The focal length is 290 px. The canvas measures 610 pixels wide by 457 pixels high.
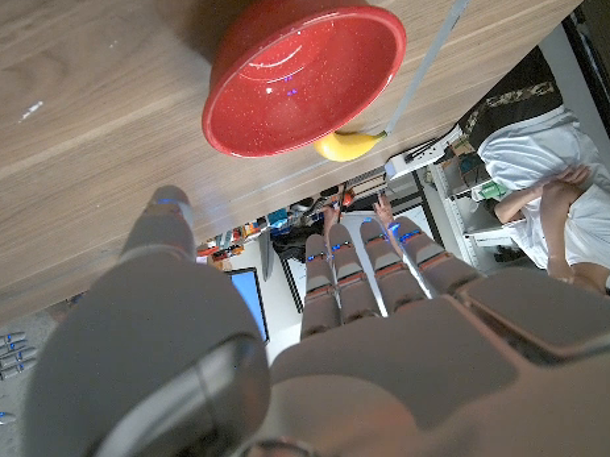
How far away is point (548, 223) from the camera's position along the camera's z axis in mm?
1204

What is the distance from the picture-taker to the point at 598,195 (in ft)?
3.67

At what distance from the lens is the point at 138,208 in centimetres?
45.2

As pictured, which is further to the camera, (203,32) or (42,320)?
(42,320)

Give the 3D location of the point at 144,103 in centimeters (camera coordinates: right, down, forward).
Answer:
(-13.6, -9.6, 25.0)

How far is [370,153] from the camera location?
2.264ft

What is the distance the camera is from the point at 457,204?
7.921 feet

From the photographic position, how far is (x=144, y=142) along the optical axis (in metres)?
0.30

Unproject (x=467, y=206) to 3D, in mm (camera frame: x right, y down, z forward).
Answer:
(1321, -162, 2408)

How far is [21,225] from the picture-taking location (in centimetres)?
35.6

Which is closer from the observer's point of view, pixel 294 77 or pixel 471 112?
pixel 294 77

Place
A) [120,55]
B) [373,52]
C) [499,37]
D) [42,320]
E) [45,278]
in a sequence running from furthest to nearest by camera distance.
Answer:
[42,320] > [45,278] > [499,37] > [373,52] > [120,55]

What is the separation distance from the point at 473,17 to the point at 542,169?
124.5cm

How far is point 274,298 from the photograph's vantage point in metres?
2.63

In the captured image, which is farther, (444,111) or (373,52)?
(444,111)

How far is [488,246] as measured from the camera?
2.34m

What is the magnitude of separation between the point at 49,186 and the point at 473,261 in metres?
2.64

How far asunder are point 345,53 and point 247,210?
0.51 m

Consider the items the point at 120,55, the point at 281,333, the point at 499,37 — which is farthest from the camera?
the point at 281,333

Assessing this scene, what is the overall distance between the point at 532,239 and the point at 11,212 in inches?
71.71

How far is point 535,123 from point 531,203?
344 mm

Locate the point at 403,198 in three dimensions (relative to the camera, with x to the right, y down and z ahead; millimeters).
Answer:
(807, -222, 2411)

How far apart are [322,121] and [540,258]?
162.1 cm
